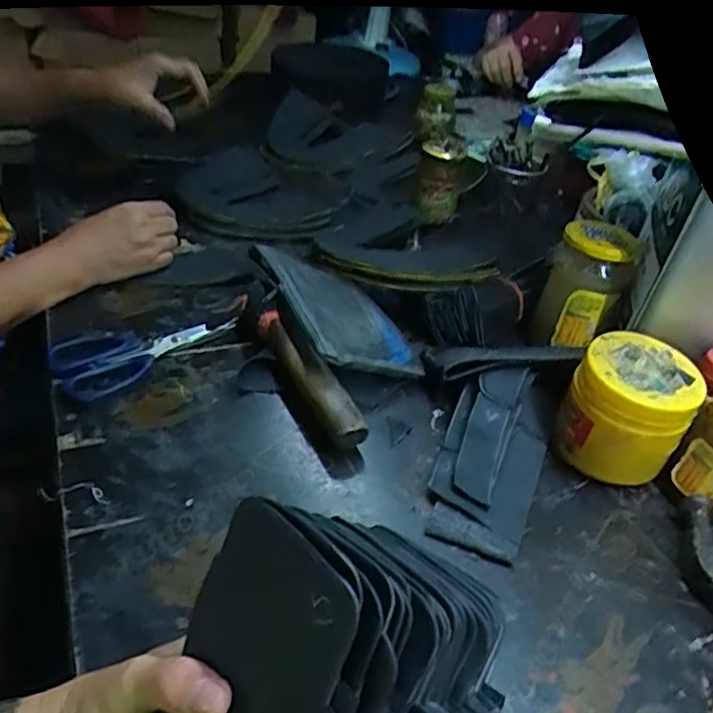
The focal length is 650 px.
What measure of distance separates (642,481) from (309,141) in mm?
697

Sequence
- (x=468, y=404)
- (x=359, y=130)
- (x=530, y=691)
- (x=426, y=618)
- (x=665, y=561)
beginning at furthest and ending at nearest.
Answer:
(x=359, y=130), (x=468, y=404), (x=665, y=561), (x=530, y=691), (x=426, y=618)

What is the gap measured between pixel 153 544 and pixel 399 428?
22.2 centimetres

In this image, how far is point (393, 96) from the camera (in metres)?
1.166

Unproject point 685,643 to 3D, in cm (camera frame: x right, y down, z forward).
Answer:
(22.1, 19.3, 43.6)

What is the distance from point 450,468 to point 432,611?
260 millimetres

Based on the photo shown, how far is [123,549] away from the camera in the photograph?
444 mm

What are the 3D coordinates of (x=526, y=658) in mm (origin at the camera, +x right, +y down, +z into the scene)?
(108, 192, 413)

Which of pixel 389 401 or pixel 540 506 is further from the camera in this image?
pixel 389 401

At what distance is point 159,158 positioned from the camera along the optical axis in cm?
97.6

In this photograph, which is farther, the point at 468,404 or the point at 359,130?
the point at 359,130

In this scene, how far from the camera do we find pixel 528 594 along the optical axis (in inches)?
17.70

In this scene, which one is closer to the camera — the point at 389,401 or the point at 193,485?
the point at 193,485

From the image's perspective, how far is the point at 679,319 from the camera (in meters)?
0.554

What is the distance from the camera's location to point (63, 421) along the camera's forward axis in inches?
20.92

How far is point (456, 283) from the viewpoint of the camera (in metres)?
0.648

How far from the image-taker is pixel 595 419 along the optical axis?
1.664ft

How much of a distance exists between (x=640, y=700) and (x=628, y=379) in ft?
0.715

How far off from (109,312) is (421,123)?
23.01 inches

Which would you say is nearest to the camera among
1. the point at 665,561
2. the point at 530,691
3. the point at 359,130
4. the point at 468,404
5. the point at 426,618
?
the point at 426,618

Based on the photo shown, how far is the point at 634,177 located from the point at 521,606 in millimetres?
470

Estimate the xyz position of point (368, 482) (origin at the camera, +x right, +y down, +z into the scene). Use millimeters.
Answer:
(9, 99, 510)

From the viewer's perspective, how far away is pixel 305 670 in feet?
0.795
